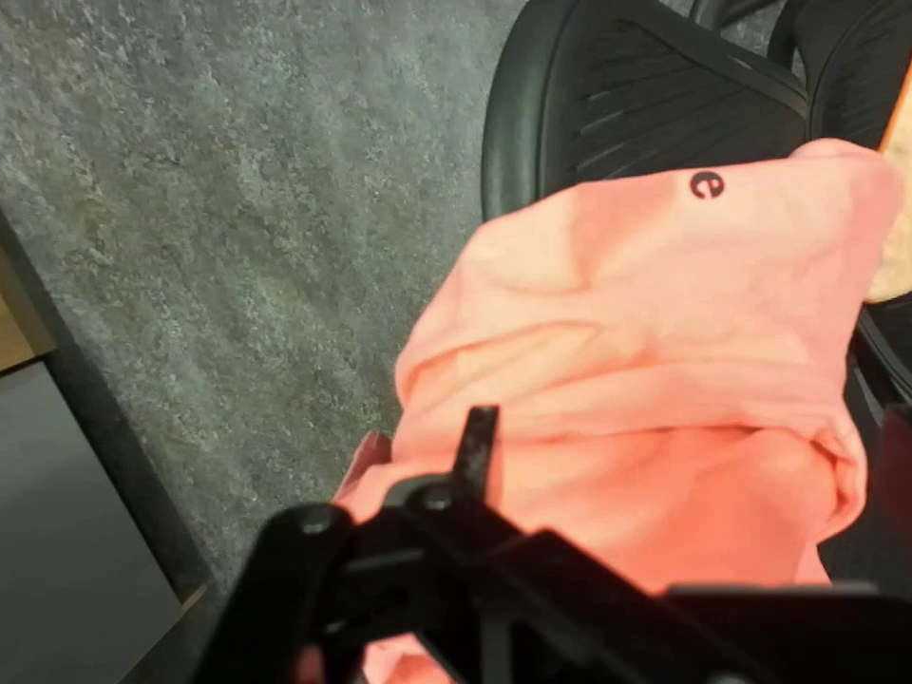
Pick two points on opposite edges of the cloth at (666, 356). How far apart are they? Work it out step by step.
Actual size ≈ 14.6 cm
Endpoints: (415, 327), (843, 378)
Size in pixels = √((843 − 415)² + (378 − 327)²) = 431 px
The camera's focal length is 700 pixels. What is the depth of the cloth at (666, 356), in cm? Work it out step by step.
Depth = focal length × actual size ÷ size in pixels = 700 × 14.6 ÷ 431 = 23.7 cm
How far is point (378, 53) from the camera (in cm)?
116.0
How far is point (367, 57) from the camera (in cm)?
116.6
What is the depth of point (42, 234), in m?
1.387
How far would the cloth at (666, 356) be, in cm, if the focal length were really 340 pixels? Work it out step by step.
Depth = focal length × actual size ÷ size in pixels = 340 × 14.6 ÷ 431 = 11.5 cm
